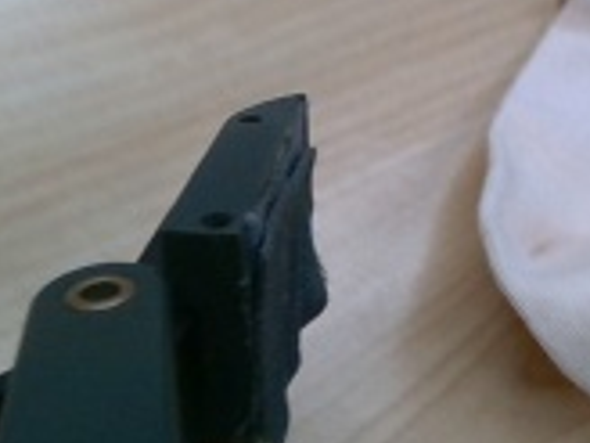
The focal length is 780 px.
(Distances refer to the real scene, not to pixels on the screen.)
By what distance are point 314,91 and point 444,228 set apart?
0.042 meters

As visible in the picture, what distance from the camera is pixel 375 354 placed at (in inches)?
5.57

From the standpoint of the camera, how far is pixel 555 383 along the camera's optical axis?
0.143 metres

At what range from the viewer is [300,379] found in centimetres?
13.6

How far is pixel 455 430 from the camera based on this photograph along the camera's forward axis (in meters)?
0.136

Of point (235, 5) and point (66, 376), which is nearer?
point (66, 376)

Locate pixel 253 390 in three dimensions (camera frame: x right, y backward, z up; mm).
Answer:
(-4, -78, -16)

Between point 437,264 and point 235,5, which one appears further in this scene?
point 235,5

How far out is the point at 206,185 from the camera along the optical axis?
8.5cm

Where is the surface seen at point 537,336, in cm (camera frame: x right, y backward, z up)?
(4.3, -13.6, -2.0)

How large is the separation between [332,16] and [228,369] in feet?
0.425

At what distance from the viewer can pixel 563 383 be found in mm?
143

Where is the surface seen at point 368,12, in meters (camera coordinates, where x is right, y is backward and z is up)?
(0.019, -0.192, 0.053)

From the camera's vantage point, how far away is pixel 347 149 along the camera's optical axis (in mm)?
166

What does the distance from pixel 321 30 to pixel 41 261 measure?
0.085 metres

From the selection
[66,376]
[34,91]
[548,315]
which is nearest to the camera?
[66,376]

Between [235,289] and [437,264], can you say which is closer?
[235,289]

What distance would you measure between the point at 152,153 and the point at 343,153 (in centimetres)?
3.9

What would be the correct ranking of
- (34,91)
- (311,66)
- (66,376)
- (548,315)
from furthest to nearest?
(311,66), (34,91), (548,315), (66,376)

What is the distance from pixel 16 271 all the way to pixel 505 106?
0.351 feet

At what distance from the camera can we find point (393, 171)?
6.51 inches

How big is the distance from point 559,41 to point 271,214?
0.470 ft

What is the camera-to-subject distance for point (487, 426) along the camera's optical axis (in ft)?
0.453
